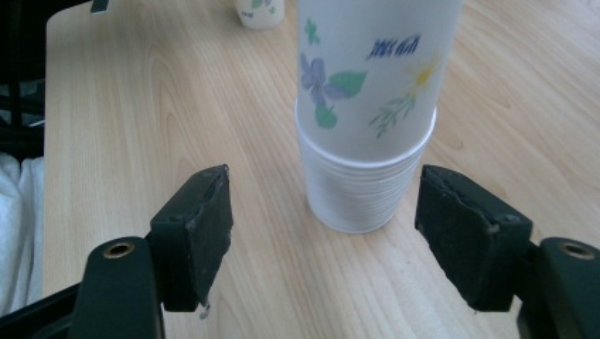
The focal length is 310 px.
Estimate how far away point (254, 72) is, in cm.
32.3
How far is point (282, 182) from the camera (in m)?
0.255
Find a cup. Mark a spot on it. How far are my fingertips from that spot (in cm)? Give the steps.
Where the fingertips would meet: pixel (323, 187), depth ≈ 11.2 cm
Cup: pixel (265, 16), depth ≈ 34.1 cm
Ahead = object depth - fingertip depth = 34.1 - 11.2 = 22.9 cm
Right of the fingertips ≈ -4.7 cm
Down from the fingertips ≈ -17.7 cm
Distance = √(ahead² + right² + down²) = √(22.9² + (-4.7)² + (-17.7)²) = 29.3 cm
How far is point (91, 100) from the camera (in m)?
0.324
